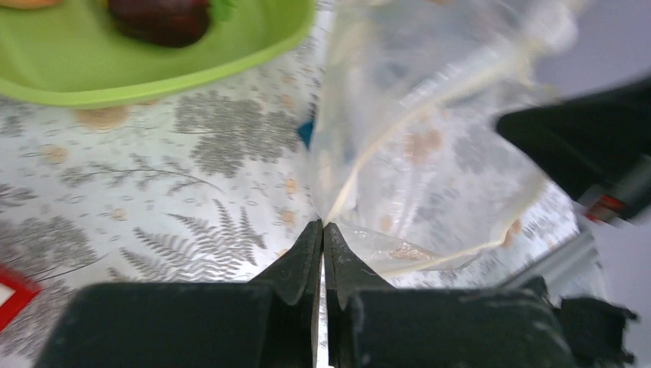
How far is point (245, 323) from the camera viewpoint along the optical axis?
0.106ft

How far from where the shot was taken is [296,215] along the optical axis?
1.180ft

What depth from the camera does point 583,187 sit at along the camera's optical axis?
0.670 feet

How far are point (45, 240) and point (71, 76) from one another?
0.450ft

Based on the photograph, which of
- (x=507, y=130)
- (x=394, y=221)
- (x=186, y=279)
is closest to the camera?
(x=507, y=130)

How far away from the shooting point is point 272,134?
359 millimetres

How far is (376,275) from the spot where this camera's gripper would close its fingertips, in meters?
0.065

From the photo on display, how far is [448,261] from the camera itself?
461mm

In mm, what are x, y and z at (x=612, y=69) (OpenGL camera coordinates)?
(507, 210, -579)

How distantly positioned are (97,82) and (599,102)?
1.211 ft

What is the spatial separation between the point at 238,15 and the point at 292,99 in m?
0.104

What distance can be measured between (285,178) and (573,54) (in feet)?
2.053

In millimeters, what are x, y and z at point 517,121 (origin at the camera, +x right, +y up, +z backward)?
(133, 46, -228)

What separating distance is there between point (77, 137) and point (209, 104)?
0.116m

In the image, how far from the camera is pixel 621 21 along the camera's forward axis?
1.825 feet

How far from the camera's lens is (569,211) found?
63.5 cm

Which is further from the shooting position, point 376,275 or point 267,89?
point 267,89

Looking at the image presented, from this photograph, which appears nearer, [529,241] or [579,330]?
[579,330]

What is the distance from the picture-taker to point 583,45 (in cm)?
60.5

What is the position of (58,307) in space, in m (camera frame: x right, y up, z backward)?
(-0.208, -0.093, -0.253)

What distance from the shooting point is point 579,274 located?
619 mm

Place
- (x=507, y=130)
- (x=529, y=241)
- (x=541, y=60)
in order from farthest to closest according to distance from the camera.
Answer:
(x=541, y=60), (x=529, y=241), (x=507, y=130)

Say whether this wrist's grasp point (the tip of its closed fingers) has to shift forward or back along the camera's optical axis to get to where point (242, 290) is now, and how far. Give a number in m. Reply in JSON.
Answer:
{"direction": "back", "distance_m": 0.115}

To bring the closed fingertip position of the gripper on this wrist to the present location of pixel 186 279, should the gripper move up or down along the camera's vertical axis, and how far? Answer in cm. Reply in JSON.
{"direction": "down", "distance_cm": 6.5}

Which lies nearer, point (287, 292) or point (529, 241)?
point (287, 292)

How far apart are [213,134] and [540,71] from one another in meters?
0.678

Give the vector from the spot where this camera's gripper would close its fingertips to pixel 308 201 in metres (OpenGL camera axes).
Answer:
(-0.019, 0.003, -0.218)
